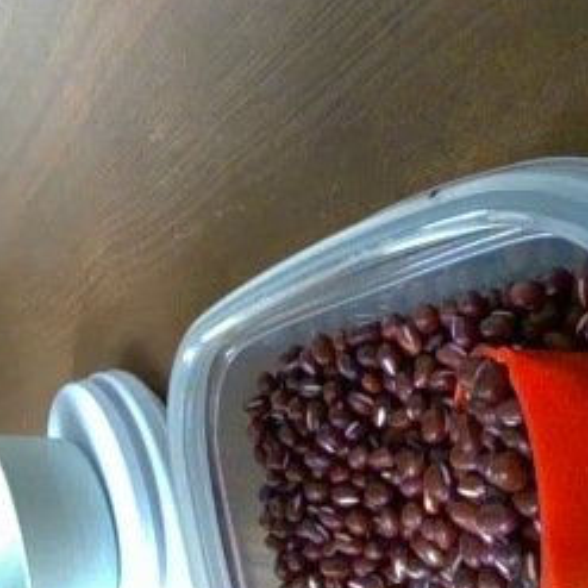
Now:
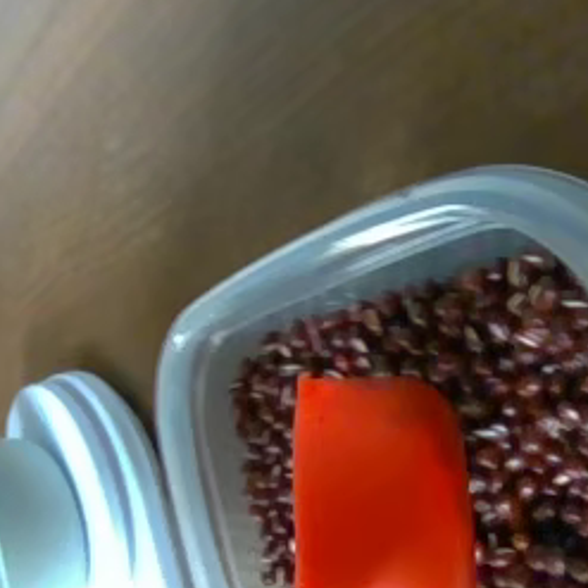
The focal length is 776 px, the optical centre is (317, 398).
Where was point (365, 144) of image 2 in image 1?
[413, 133]
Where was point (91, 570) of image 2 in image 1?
[122, 579]
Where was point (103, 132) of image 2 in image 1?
[148, 122]
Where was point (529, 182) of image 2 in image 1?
[586, 176]
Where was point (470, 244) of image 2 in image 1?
[519, 253]
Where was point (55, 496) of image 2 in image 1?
[87, 500]
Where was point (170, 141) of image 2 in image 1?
[212, 131]
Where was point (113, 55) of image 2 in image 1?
[159, 41]
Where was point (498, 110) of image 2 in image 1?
[563, 94]
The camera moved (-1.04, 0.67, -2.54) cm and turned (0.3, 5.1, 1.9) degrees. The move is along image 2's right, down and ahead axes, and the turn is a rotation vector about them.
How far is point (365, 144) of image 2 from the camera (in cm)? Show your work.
In image 1: (413, 133)
Lens distortion: small
Corrected for the turn = (413, 133) rotated by (-0.3, -5.1, -1.9) degrees = (335, 137)
Disparity in x = 335 - 365 = -30 px
Pixels from centre = 335 - 317 = 18 px
Depth = (focal length * move right - pixels from centre * move ahead) / disparity = (776 * (-1.04) - 18 * (-2.54)) / (-30) = (-807.04 - (-45.72)) / (-30) = -761.32 / (-30) = 25.4 cm
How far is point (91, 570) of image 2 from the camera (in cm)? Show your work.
In image 1: (122, 579)
Lens distortion: small
Corrected for the turn = (122, 579) rotated by (-0.3, -5.1, -1.9) degrees = (53, 596)
Disparity in x = 53 - 91 = -38 px
Pixels from centre = 53 - 317 = -264 px
Depth = (focal length * move right - pixels from centre * move ahead) / disparity = (776 * (-1.04) - (-264) * (-2.54)) / (-38) = (-807.04 - 670.56) / (-38) = -1477.6 / (-38) = 38.9 cm
